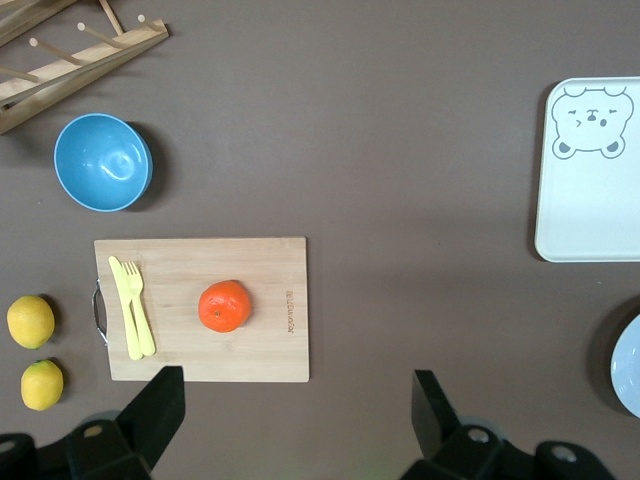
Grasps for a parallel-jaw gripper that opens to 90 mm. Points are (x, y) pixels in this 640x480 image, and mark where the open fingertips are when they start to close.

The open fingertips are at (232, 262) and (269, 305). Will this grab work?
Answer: No

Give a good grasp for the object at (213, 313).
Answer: [[201, 286], [249, 323]]

